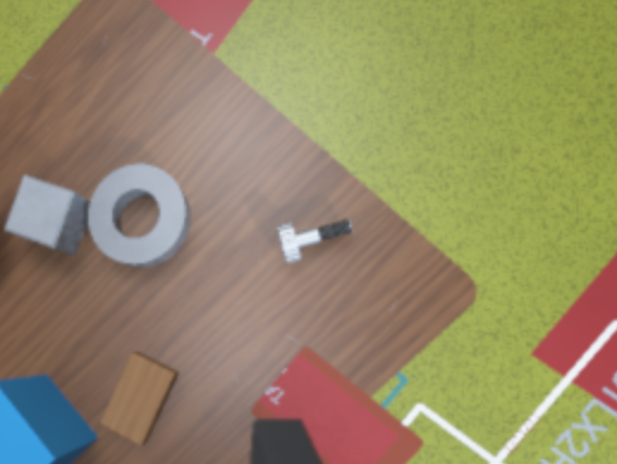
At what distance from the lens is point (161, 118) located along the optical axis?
0.376m

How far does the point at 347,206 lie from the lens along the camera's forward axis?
1.206 feet

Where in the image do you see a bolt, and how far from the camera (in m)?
[309,237], 0.346 m

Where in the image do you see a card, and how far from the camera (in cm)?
(340,426), 34.1 cm

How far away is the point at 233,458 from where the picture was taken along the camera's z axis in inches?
13.18

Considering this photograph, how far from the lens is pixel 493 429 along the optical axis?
0.347m

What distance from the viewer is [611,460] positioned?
1.137 ft

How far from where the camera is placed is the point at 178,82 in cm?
38.1

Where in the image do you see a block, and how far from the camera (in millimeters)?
[139, 398], 323 millimeters
